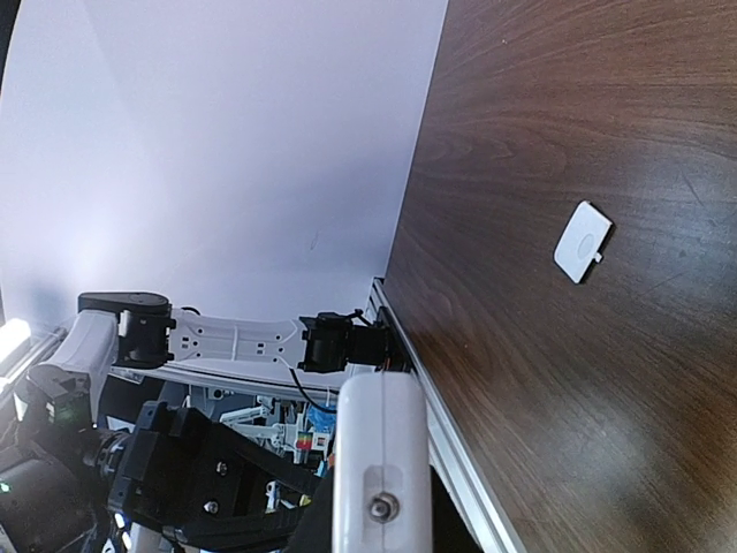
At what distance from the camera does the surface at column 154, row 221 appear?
0.691 m
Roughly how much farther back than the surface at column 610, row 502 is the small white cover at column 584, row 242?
0.066 m
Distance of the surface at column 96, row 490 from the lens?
0.166 m
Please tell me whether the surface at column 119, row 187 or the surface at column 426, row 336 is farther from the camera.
the surface at column 119, row 187
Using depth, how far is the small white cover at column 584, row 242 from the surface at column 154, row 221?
0.740 m
